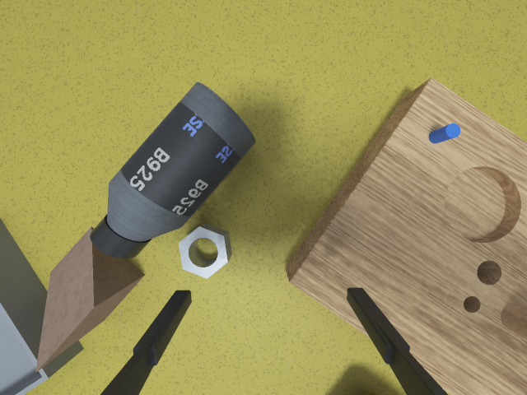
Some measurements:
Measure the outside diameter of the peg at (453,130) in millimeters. about 9 mm
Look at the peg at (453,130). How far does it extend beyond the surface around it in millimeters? about 11 mm
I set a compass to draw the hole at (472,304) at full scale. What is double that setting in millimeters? about 11 mm
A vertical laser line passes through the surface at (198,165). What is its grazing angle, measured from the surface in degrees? about 52 degrees
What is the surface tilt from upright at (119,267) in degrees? about 0 degrees
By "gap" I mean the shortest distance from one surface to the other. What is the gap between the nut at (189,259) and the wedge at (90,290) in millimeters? about 39 mm
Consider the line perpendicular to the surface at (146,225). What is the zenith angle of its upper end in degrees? about 48 degrees
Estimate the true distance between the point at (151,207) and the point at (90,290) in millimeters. about 67 mm
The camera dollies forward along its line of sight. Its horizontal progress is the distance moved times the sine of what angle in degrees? about 0 degrees
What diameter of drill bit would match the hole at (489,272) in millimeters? about 16 mm
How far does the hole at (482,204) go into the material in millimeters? about 8 mm
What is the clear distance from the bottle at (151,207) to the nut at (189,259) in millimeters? about 7 mm
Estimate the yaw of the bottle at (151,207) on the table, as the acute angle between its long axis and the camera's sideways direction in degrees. about 49 degrees
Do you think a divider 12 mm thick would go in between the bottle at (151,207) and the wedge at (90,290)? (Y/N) Y
